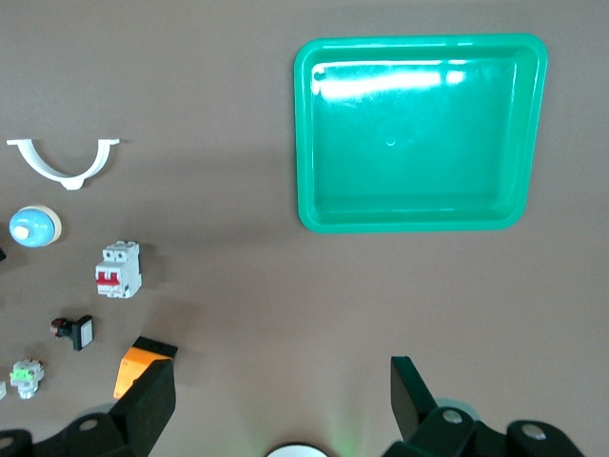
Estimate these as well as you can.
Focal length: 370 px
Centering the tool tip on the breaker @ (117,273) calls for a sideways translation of two hundred fifty-eight millimetres to the left.
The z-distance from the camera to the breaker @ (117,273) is five hundred twenty-seven millimetres.
